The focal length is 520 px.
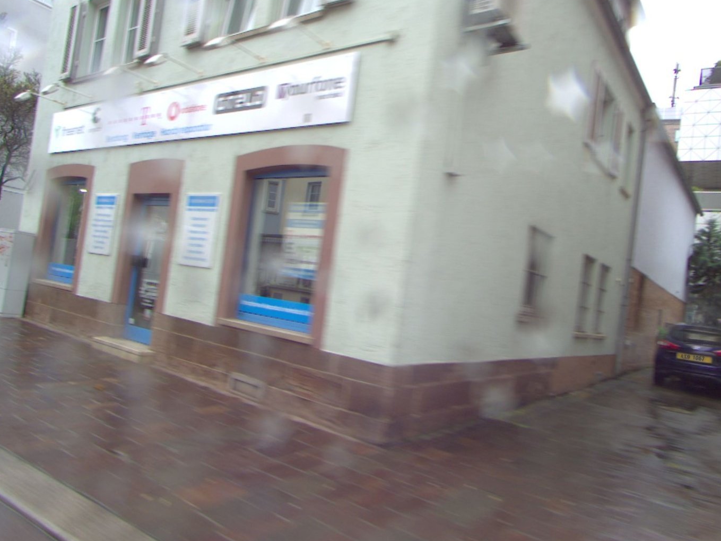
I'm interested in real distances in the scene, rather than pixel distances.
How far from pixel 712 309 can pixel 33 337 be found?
71.2ft

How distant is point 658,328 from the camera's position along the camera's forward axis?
15.9 m

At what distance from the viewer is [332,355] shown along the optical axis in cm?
516

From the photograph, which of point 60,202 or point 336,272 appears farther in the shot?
point 60,202

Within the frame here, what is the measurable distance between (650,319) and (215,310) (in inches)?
517

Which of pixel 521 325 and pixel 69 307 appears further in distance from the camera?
pixel 69 307

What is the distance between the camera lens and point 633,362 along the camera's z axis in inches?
520

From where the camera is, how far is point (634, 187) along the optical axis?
38.2 ft

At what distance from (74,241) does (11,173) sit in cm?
1259

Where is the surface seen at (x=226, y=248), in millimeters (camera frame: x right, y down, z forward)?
(-1596, -254, 6426)

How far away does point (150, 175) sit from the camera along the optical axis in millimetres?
7640

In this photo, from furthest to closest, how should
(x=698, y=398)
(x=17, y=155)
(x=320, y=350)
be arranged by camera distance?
(x=17, y=155) > (x=698, y=398) > (x=320, y=350)

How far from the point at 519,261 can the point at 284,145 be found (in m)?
3.28

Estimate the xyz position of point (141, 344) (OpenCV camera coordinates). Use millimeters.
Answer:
(-3081, 1018, 7641)

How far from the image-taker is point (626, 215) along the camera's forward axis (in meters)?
11.3

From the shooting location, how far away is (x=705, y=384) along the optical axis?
11.4 meters

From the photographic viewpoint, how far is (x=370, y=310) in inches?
196

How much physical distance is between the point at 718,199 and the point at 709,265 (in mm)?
7254

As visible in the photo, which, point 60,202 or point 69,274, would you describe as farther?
point 60,202

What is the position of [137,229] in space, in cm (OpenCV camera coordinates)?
(-326, -58, 796)

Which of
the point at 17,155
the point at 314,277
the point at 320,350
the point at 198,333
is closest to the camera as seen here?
the point at 320,350

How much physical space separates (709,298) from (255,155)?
2022cm

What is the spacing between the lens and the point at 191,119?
712 centimetres
